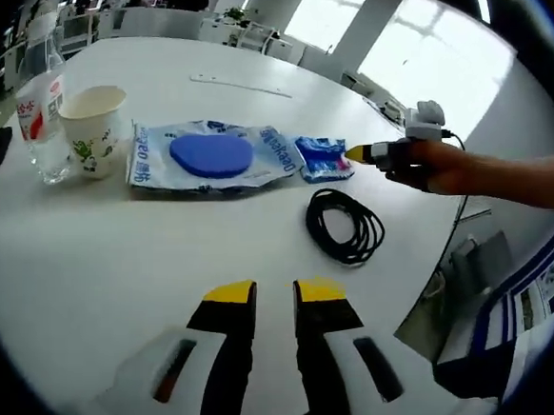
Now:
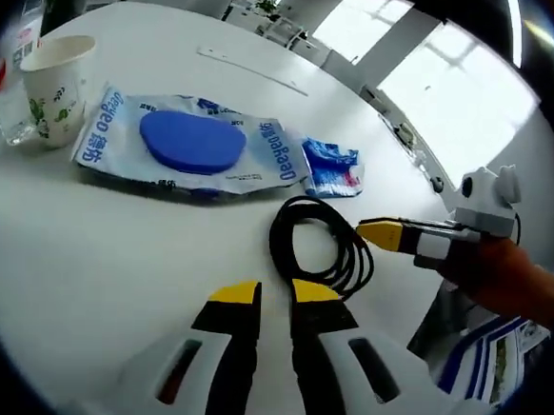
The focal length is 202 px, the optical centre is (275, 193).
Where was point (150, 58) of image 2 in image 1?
[152, 92]
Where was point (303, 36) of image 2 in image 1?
[275, 36]
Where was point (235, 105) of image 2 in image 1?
[236, 120]
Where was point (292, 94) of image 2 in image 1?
[279, 100]
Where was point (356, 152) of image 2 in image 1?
[343, 141]
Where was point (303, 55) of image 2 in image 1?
[280, 57]
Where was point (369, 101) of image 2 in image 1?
[352, 86]
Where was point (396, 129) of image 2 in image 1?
[382, 109]
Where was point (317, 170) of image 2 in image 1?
[310, 160]
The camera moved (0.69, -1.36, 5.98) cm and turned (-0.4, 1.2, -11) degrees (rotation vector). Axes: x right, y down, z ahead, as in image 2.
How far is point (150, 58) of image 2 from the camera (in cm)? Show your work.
Same point in image 1: (152, 92)
Lens distortion: too large to triangulate
Depth by eye ≈ 22.1 cm
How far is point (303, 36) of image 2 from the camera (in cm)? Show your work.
Same point in image 1: (275, 36)
Lens distortion: too large to triangulate
Depth by eye ≈ 259.5 cm
